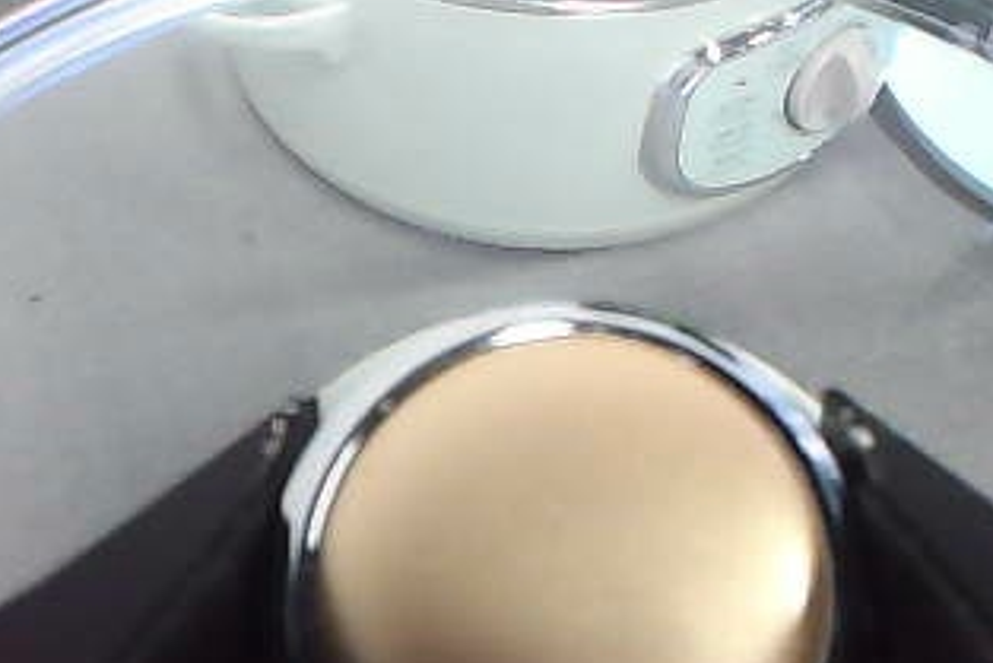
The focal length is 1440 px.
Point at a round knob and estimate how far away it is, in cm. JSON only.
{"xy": [835, 84], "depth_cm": 43.6}
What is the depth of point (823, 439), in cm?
11.7
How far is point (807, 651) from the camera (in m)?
0.098
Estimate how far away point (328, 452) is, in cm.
10.6
